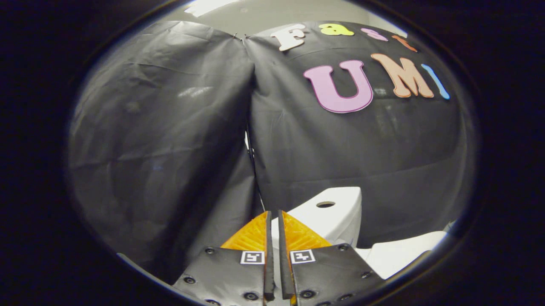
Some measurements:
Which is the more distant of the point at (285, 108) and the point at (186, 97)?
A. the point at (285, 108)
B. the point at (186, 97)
A. the point at (285, 108)
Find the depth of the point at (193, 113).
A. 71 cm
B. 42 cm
B. 42 cm
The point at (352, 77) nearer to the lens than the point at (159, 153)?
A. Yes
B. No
B. No
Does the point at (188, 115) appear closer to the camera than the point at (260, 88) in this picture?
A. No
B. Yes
B. Yes
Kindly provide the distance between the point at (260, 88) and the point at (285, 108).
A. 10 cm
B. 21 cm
B. 21 cm
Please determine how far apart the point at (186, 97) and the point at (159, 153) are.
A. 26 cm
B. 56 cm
A. 26 cm
